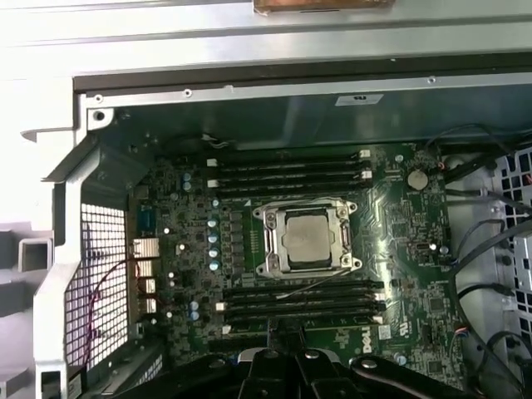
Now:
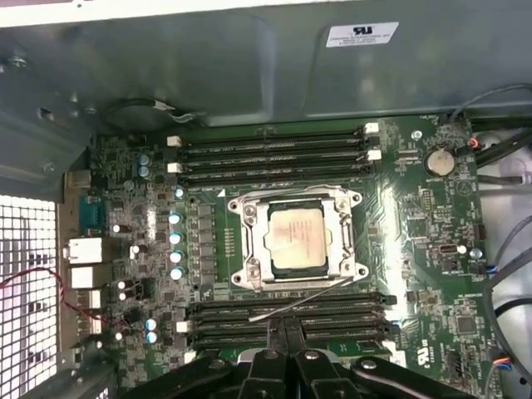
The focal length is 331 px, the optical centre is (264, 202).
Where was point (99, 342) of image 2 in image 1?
[153, 319]
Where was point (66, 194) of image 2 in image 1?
[130, 204]
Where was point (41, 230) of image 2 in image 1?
[115, 232]
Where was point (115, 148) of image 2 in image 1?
[162, 167]
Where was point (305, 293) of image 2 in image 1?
[313, 280]
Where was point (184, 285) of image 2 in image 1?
[219, 275]
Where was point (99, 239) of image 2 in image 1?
[155, 239]
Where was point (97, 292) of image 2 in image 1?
[153, 280]
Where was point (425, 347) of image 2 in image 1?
[405, 321]
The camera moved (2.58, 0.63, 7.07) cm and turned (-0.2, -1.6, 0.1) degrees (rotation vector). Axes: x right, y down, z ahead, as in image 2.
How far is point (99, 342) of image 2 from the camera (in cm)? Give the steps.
Same point in image 1: (153, 319)
Lens distortion: small
With the camera's turn undone = (153, 319) rotated by (0.2, 1.6, -0.1) degrees = (164, 317)
Shift in x = 164 − 99 = 65 px
Pixels from centre = 164 − 264 = -100 px
Depth = (focal length × move right − pixels from centre × move ahead) / shift = (331 × 2.58 − (-100) × 7.07) / 65 = (853.98 − (-707)) / 65 = 1560.98 / 65 = 24.0 cm
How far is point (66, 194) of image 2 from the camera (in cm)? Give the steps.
Same point in image 1: (130, 204)
Lens distortion: small
With the camera's turn undone = (130, 204) rotated by (0.2, 1.6, -0.1) degrees = (141, 203)
Shift in x = 141 − 66 = 75 px
Pixels from centre = 141 − 264 = -123 px
Depth = (focal length × move right − pixels from centre × move ahead) / shift = (331 × 2.58 − (-123) × 7.07) / 75 = (853.98 − (-869.61)) / 75 = 1723.59 / 75 = 23.0 cm
